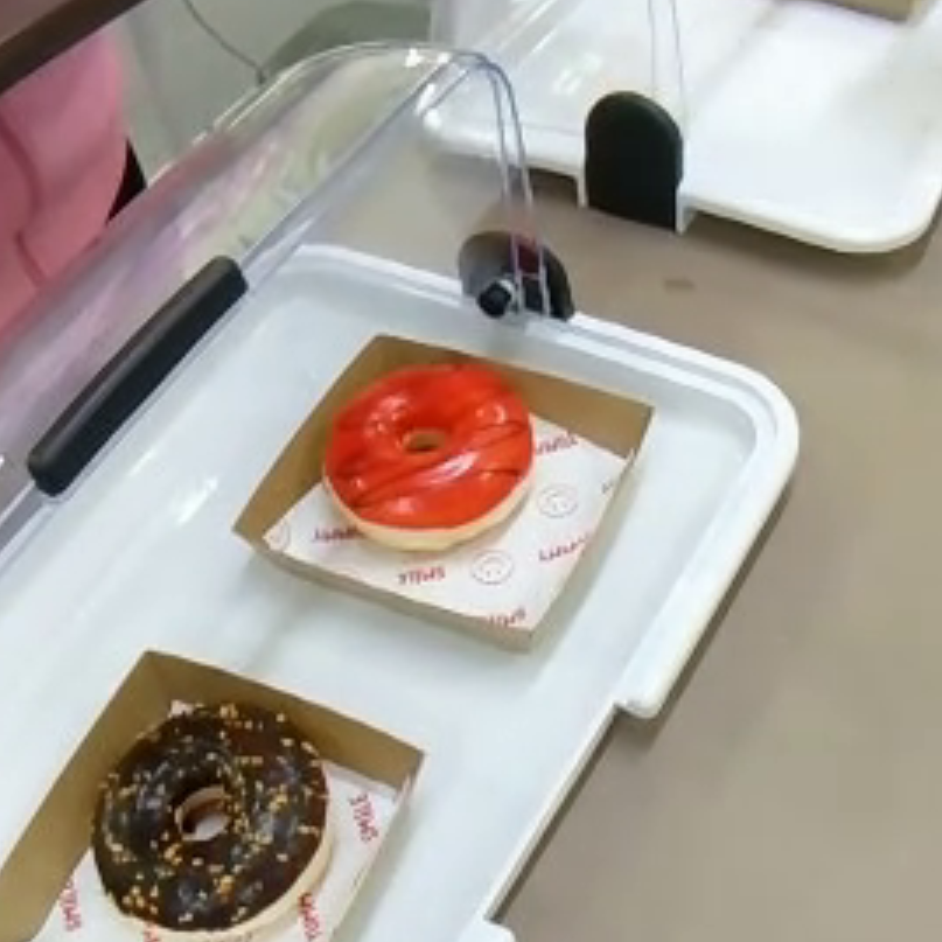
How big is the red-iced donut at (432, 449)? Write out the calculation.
Real size ~ 9.1 cm
Edge pixels: (335, 503), (523, 409)
Apparent size = sqrt((523 - 335)**2 + (503 - 409)**2) = 210 px
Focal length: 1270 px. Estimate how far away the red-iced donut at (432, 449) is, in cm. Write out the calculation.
Distance = focal length * real size / apparent size = 1270 * 9.1 / 210 = 55.0 cm
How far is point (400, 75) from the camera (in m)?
0.44
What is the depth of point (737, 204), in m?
0.61
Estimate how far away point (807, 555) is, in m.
0.53
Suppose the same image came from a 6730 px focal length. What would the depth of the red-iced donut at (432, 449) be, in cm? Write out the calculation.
Distance = focal length * real size / apparent size = 6730 * 9.1 / 210 = 291.6 cm
